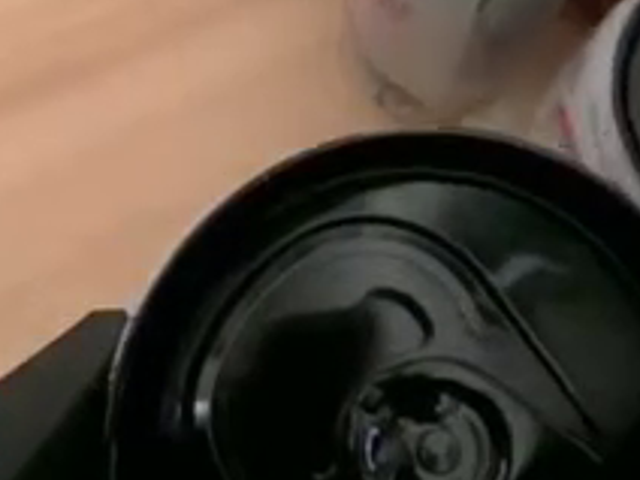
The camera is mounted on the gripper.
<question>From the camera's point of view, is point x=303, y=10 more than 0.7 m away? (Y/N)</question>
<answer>N</answer>
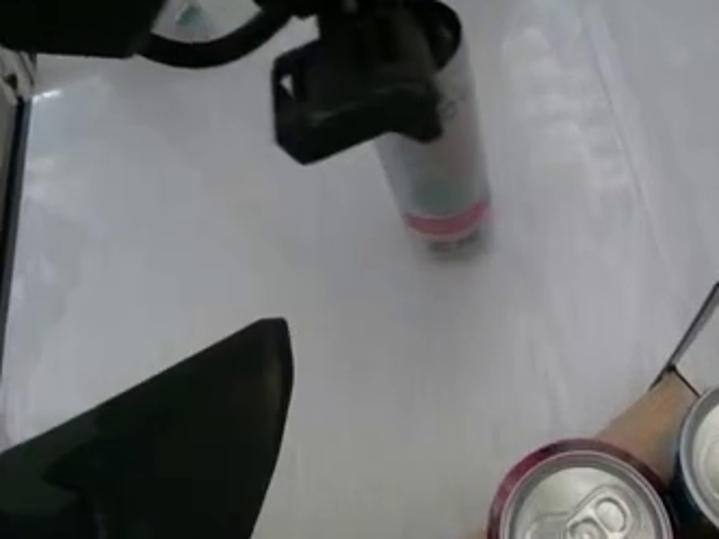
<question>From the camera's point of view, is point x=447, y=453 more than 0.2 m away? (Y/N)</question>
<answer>Y</answer>
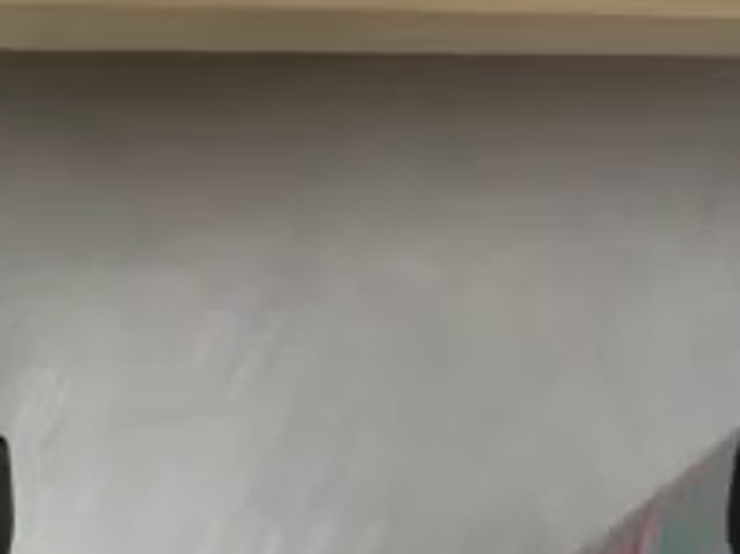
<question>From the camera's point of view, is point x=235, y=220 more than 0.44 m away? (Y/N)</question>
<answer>N</answer>
